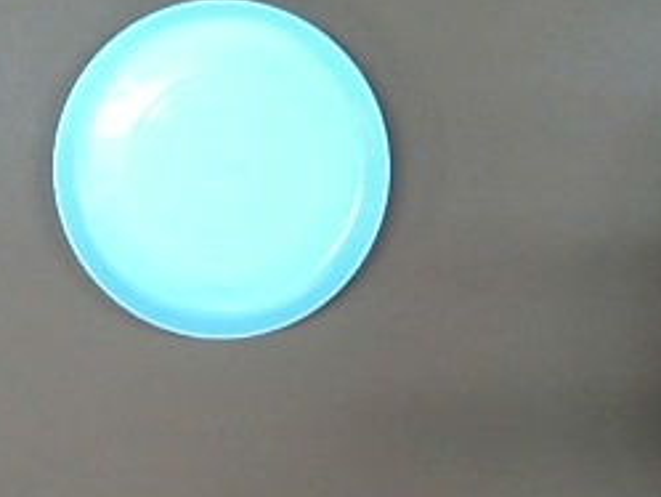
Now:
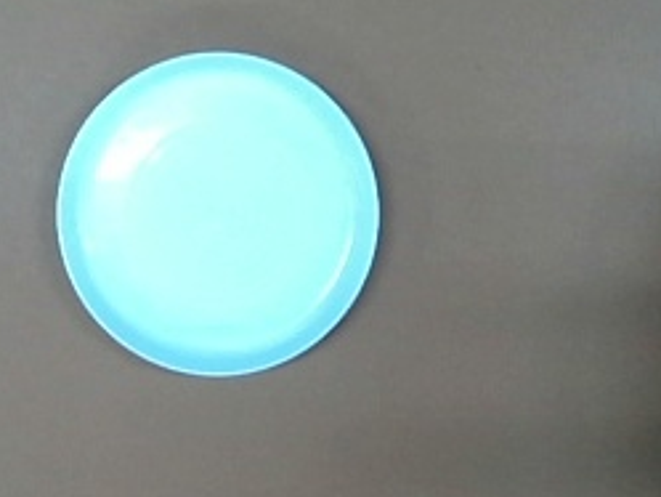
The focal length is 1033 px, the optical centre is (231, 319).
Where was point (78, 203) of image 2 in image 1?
[75, 159]
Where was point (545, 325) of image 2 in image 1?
[563, 284]
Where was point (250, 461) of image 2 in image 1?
[256, 426]
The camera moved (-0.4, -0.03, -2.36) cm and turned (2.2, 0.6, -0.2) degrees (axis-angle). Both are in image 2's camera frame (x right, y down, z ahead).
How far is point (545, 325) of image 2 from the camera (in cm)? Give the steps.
Match in image 1: (563, 284)
Lens distortion: small
With the camera's turn undone = (563, 284) rotated by (-2.2, -0.6, 0.2) degrees = (551, 325)
Parallax in x = 551 - 545 = 6 px, too small to triangulate
Depth by eye ≈ 61.2 cm
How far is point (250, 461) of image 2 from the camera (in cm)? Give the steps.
Match in image 1: (256, 426)
Lens distortion: small
With the camera's turn undone = (256, 426) rotated by (-2.2, -0.6, 0.2) degrees = (245, 466)
Parallax in x = 245 - 250 = -5 px, too small to triangulate
Depth by eye ≈ 62.7 cm
